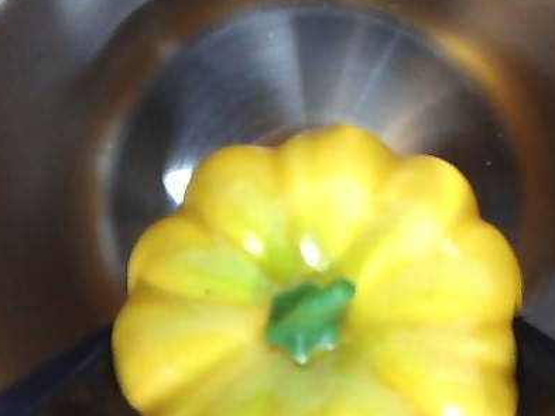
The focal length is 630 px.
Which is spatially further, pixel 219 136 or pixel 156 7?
pixel 219 136

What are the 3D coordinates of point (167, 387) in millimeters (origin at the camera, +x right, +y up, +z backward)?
(-18, -30, -110)

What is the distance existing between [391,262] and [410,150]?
0.092m

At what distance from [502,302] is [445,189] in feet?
0.072

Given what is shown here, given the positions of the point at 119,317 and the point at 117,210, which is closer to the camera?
the point at 119,317

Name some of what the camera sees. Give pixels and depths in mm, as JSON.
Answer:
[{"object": "steel bowl", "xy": [20, 136], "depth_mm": 145}, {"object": "yellow pumpkin", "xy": [315, 336], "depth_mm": 99}]

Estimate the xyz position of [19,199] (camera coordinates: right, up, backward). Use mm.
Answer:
(-59, 2, -150)

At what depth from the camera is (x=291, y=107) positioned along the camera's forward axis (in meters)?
0.193

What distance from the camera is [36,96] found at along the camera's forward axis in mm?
144

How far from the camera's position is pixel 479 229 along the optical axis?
0.370ft

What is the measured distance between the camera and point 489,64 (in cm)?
17.6

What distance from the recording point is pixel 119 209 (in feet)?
0.616

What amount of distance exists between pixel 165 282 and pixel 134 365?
0.59 inches

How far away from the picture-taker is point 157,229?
11.8cm

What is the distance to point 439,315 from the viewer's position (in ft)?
0.351

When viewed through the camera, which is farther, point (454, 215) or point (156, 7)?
point (156, 7)

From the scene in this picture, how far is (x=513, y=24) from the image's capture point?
0.158 m

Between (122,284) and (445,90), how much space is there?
112 millimetres
